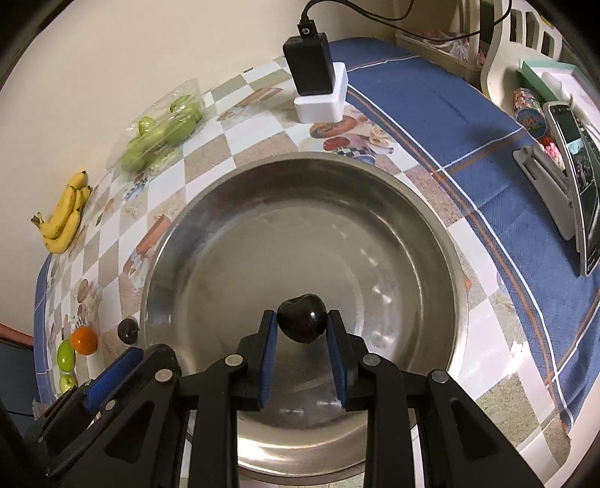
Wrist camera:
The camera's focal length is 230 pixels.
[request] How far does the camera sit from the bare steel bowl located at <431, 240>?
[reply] 4.8 in
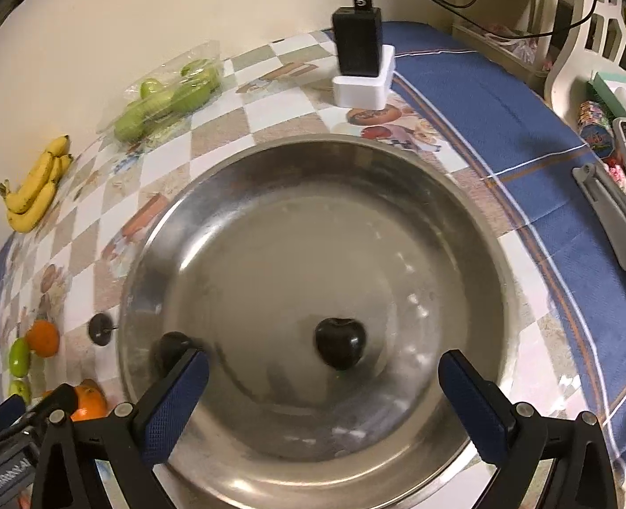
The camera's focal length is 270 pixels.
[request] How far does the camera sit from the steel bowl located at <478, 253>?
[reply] 5.0 in
